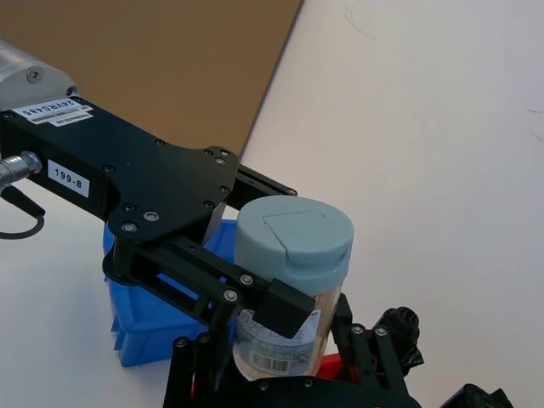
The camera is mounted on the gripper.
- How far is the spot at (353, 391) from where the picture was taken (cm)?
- Roughly 10.8 centimeters.
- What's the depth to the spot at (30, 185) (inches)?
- Approximately 19.8 inches.
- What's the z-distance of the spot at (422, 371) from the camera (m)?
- 0.432 meters, roughly.
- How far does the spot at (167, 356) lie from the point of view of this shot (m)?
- Approximately 0.352 meters.
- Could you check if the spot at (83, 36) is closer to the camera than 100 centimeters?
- yes
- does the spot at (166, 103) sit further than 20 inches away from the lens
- yes
